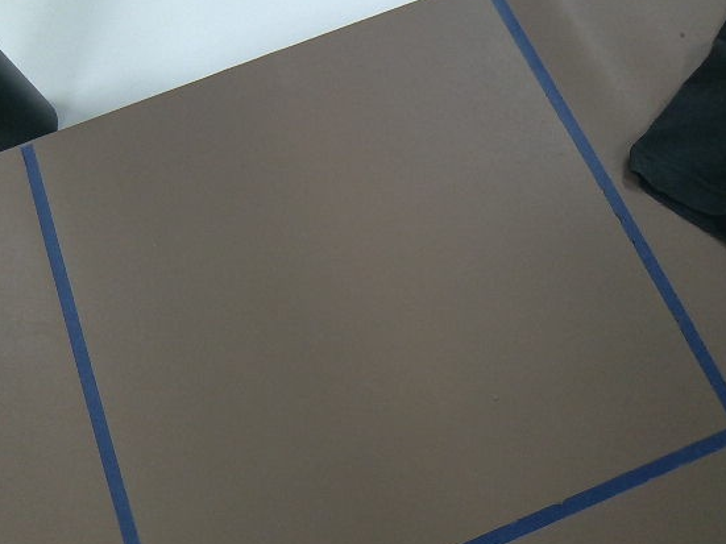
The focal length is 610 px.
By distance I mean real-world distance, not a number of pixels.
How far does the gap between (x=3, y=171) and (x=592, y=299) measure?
18.28 inches

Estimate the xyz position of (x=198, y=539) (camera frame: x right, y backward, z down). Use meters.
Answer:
(-0.109, -0.402, 0.177)

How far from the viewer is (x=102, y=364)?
0.44 m

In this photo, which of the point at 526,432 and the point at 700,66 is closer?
the point at 526,432

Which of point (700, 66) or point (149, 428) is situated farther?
point (700, 66)

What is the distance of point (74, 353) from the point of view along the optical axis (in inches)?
17.37

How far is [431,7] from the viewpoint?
51.8 centimetres

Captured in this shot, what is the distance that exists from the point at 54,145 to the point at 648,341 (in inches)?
18.78

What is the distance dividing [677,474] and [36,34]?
714mm

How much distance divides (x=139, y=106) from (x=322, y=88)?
0.15 metres

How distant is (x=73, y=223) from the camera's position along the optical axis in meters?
0.47

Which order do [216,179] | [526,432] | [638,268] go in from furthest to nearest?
1. [216,179]
2. [638,268]
3. [526,432]

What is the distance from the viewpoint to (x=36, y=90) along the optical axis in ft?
1.92

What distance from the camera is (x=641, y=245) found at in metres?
0.45

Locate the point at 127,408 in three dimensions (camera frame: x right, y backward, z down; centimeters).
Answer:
(-16.6, -42.8, 9.7)

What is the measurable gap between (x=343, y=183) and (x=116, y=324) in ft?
0.65

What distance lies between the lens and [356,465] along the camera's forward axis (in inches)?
16.22

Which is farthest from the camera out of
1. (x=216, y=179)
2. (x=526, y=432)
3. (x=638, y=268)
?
(x=216, y=179)

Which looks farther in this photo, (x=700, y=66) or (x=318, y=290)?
(x=700, y=66)

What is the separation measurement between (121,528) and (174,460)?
0.06 m

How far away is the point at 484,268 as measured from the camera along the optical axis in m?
0.45

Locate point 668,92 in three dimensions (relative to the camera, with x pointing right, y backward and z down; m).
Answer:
(0.240, -0.488, -0.141)

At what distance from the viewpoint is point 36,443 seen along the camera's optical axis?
42.3cm
